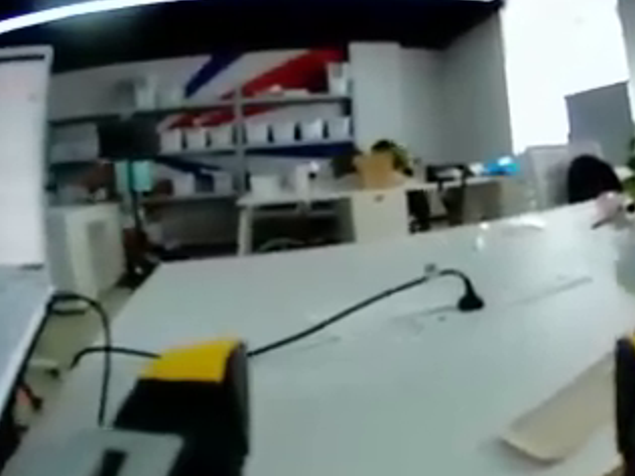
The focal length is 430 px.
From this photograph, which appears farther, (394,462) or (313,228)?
(313,228)

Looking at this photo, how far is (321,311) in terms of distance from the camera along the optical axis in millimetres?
622

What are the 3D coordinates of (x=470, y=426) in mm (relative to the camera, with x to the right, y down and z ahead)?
(109, 155, 298)

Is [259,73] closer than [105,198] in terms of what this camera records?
No

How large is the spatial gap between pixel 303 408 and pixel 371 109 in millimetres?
4997

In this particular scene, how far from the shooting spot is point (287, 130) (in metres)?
4.82

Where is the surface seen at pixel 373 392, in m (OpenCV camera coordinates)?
(0.045, 0.147, 0.381)

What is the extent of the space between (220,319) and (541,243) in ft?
2.14

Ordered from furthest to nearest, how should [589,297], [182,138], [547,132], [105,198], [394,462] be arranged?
[182,138] → [105,198] → [547,132] → [589,297] → [394,462]

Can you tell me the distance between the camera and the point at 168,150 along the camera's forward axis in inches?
188.21

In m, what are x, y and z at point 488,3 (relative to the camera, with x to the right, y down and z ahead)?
(1.763, -2.526, 3.745)

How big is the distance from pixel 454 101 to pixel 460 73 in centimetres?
39.1

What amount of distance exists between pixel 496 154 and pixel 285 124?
2.46 meters

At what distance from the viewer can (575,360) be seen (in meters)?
0.35

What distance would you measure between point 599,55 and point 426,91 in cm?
275.5

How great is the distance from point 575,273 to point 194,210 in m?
4.86

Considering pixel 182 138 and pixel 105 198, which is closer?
pixel 105 198

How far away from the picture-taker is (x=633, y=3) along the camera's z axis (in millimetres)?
1894

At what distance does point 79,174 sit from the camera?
15.002ft

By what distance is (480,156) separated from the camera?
4.50 meters

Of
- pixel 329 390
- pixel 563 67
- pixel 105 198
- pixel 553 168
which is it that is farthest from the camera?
pixel 105 198

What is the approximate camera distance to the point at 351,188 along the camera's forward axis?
304.0 cm

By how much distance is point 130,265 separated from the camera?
3.89m
